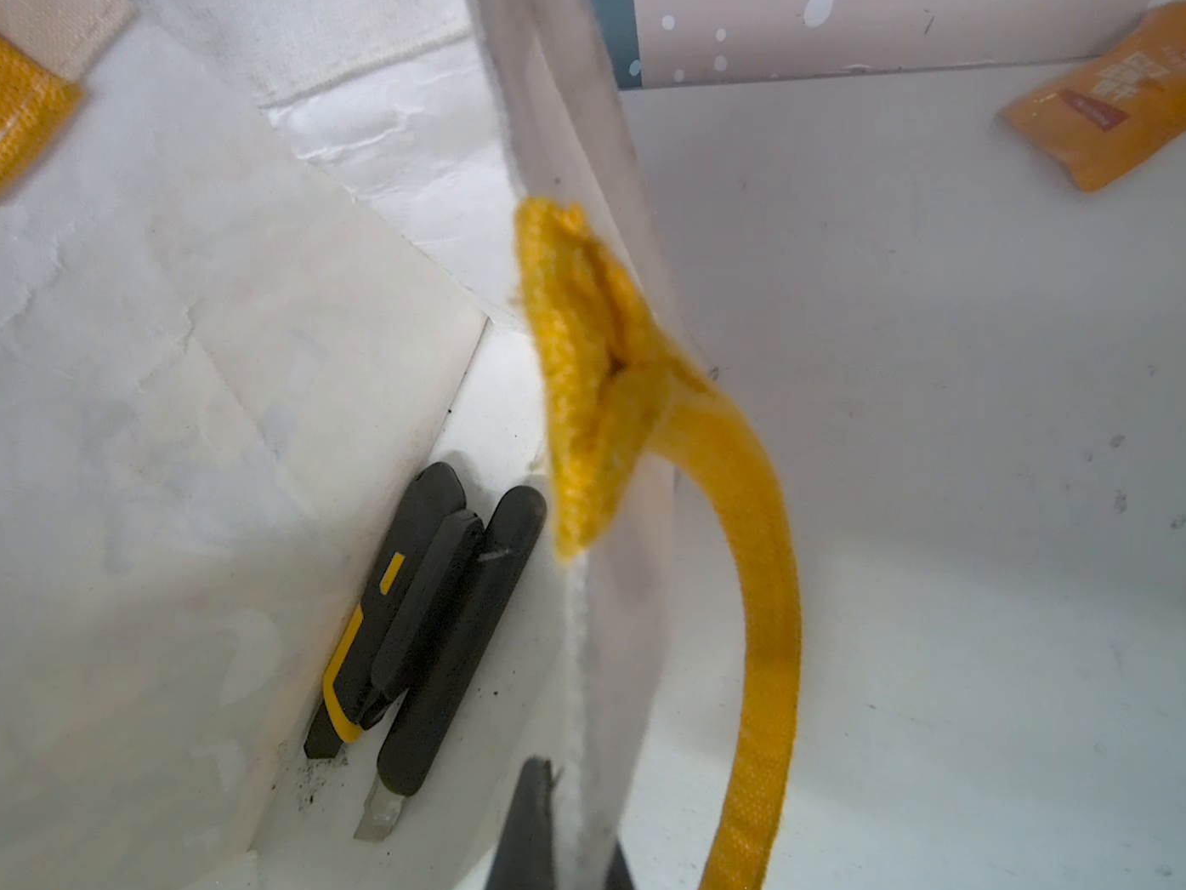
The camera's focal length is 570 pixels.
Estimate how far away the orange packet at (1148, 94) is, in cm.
28.0
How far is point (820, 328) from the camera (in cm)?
29.2
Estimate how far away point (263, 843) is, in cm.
29.0
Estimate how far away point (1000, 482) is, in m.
0.246
